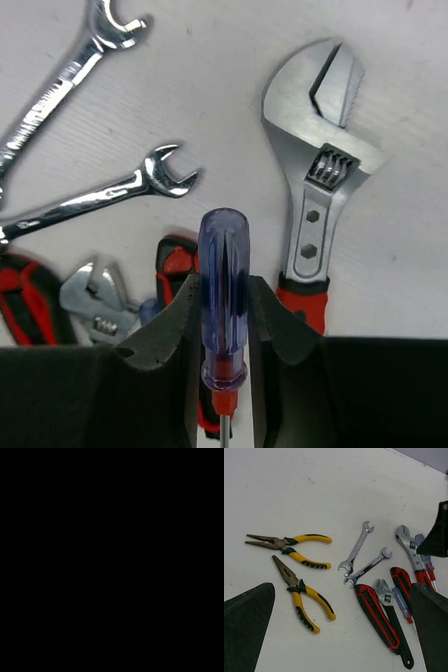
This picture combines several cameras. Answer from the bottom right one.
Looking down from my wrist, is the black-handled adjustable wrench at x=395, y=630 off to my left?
No
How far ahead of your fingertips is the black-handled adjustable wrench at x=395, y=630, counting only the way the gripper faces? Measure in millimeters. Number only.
104
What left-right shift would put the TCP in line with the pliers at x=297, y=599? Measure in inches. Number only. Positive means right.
-3.4
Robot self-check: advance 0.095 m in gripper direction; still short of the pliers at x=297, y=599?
Yes
